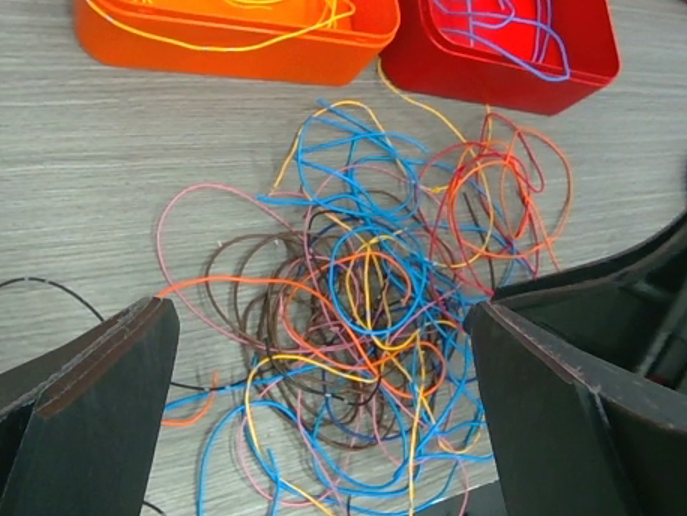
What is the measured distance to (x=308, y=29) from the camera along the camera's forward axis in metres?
0.322

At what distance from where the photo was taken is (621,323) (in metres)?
0.250

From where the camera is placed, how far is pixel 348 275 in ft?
1.145

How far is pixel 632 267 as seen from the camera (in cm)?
24.3

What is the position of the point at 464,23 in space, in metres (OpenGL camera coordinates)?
(0.096, 0.188, -0.467)

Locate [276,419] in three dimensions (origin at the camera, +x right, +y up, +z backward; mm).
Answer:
(-37, -89, -327)

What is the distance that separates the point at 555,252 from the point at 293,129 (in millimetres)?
227

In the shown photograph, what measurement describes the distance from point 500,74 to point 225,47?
19.6 centimetres

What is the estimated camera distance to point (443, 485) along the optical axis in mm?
367

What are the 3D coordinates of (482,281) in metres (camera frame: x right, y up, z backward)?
(0.097, -0.016, -0.416)

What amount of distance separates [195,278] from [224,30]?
13.4cm

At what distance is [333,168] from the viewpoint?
381 millimetres

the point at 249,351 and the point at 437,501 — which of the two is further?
the point at 437,501

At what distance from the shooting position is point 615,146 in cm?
52.3

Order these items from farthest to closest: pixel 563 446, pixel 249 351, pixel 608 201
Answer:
pixel 608 201 > pixel 249 351 > pixel 563 446

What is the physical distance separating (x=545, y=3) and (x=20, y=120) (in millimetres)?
439

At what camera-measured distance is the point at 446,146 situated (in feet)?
1.413

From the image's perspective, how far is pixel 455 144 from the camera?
1.425 feet

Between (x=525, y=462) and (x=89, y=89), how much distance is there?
0.993 feet

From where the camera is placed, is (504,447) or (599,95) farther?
(599,95)

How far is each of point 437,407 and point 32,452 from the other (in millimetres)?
323

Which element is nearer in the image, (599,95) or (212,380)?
(212,380)

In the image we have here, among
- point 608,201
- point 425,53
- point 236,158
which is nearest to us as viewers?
point 236,158
